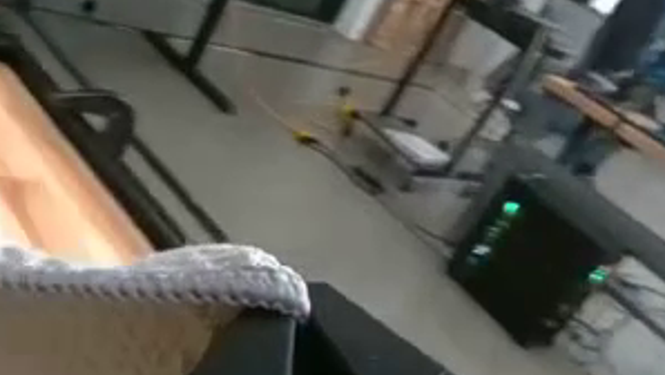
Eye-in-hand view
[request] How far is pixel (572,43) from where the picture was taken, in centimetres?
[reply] About 415.0 centimetres.
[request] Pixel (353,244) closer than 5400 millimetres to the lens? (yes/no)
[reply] Yes.
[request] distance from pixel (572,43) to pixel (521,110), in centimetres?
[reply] About 46.4 centimetres.
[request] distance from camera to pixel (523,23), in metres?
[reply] About 4.118 metres.
